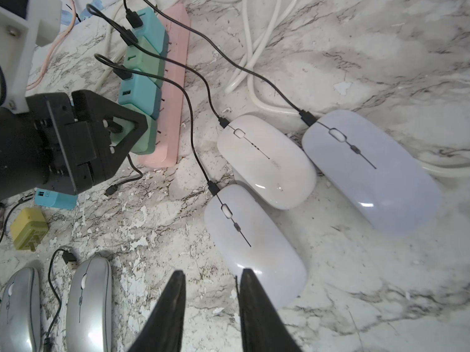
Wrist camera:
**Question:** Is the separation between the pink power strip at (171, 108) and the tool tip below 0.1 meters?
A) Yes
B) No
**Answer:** B

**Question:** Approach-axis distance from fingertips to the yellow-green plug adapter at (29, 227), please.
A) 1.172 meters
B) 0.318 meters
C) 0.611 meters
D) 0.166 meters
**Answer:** D

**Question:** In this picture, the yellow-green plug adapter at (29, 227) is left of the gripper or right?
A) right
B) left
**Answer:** B

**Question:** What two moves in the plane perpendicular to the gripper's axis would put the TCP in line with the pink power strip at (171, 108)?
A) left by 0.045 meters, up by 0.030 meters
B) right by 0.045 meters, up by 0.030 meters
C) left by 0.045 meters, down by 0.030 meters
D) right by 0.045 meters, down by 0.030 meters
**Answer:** A

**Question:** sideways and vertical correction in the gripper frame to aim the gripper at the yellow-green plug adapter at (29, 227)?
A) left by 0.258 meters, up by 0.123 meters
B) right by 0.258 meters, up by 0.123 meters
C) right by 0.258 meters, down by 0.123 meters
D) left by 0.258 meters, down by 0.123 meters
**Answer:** D

